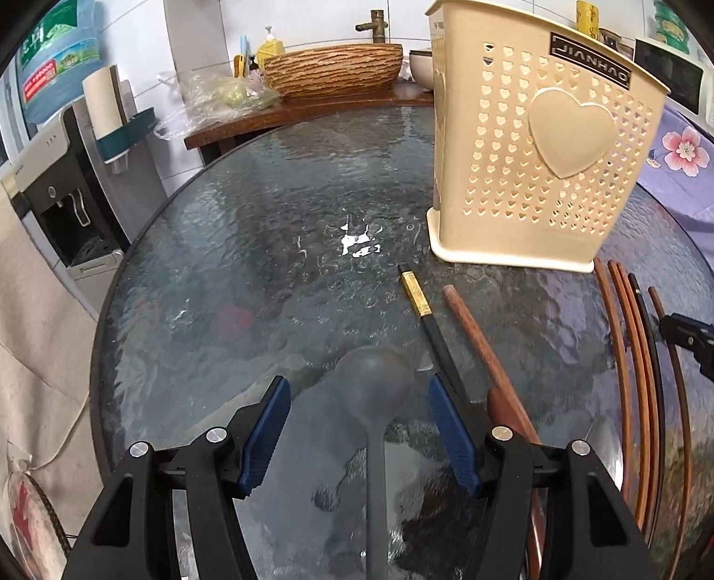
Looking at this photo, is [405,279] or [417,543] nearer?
[417,543]

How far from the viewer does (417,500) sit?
91 mm

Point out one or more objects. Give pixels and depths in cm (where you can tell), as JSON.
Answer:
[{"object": "dark wooden spoon", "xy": [506, 410], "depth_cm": 10.3}, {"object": "gold band", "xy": [417, 297]}, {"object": "grey translucent spoon", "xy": [375, 387], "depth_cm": 12.8}]

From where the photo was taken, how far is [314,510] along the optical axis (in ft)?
0.30

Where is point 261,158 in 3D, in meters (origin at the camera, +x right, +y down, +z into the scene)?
(-0.130, -0.181, 0.345)

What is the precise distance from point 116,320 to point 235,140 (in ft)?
2.05

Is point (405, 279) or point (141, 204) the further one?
point (141, 204)

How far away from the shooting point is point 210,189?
0.981 feet

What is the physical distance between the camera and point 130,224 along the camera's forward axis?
56.5 centimetres

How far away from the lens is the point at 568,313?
0.14m

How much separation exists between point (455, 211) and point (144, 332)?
223 mm

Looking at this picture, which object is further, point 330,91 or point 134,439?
point 330,91

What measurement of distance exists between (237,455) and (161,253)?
23.0 cm

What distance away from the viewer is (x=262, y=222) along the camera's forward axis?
0.760 ft

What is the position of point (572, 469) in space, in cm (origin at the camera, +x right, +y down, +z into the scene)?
(5.7, 4.7, 4.8)

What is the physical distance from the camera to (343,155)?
0.32 meters

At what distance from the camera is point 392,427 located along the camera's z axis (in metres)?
0.12

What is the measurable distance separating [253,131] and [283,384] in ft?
2.46
